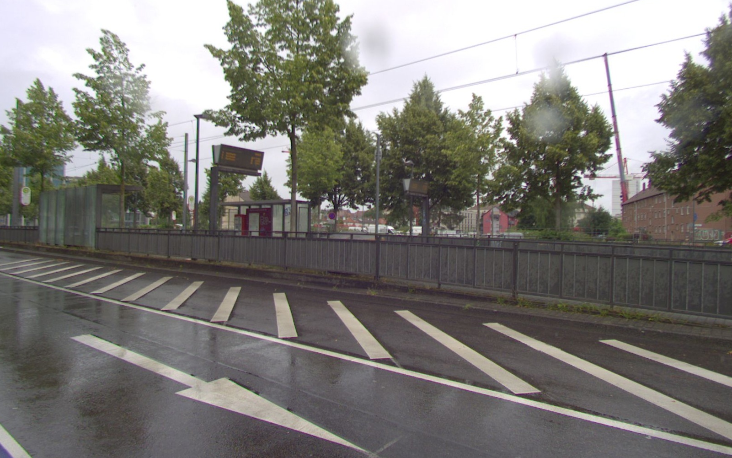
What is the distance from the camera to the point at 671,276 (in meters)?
6.38

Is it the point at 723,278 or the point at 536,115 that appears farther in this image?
the point at 536,115

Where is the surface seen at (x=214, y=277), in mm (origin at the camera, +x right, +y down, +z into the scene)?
(-4025, 1243, 11948)

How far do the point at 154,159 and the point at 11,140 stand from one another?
34.2ft

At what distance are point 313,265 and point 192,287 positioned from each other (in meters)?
3.15

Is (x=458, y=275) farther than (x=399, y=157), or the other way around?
(x=399, y=157)

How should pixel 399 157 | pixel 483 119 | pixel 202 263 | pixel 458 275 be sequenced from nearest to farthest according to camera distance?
pixel 458 275 → pixel 202 263 → pixel 483 119 → pixel 399 157

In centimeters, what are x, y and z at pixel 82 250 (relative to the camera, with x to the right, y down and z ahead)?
(-1228, 90, 1927)

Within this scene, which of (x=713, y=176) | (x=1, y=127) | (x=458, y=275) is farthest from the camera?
(x=713, y=176)

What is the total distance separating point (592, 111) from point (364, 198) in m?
18.2

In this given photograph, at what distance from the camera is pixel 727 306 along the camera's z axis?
603cm

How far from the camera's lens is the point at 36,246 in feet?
74.8

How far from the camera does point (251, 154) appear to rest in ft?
47.0

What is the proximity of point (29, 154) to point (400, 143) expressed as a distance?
23309mm

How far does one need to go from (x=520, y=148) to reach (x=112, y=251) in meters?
24.5

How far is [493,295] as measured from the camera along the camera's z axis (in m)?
7.87

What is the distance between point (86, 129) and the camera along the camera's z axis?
54.7ft

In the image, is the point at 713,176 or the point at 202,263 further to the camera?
the point at 713,176

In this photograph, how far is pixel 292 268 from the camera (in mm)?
11013

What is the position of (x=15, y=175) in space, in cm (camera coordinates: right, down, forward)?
(-2150, -317, 2701)

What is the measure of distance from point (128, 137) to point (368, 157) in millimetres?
27109

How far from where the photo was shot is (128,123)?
56.4 feet

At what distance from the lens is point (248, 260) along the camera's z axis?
1205cm
